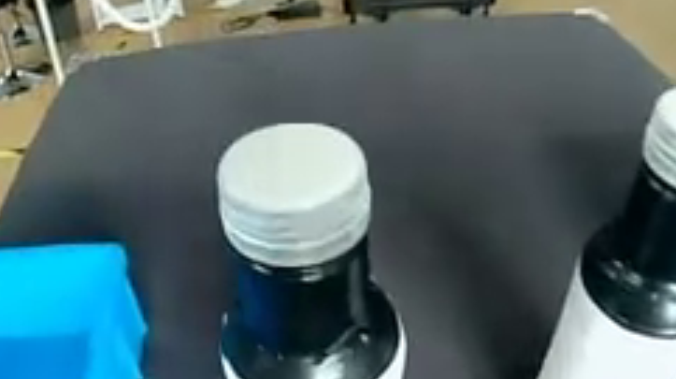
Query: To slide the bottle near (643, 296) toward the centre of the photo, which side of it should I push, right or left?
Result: right
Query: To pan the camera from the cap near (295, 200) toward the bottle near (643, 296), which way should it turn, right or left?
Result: right
